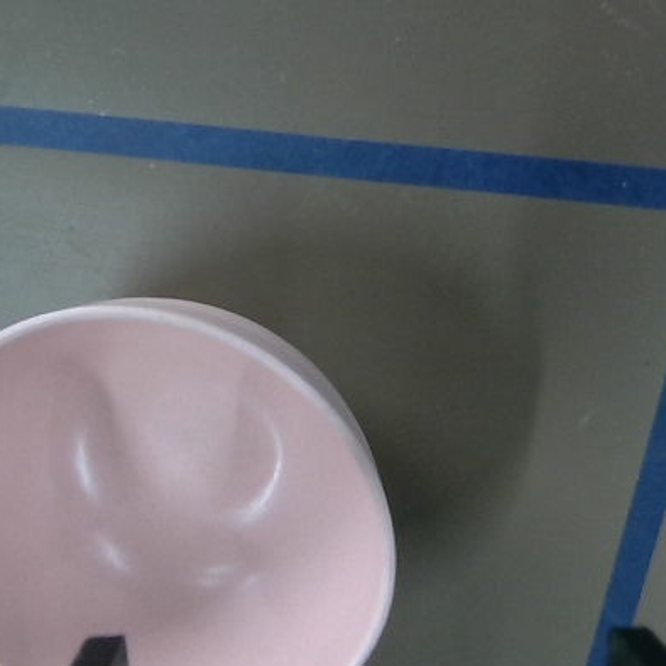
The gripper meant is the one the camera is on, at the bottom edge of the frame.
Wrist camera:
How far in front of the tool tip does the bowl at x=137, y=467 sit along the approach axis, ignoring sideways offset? 3.0 inches ahead.
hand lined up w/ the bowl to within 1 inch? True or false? false
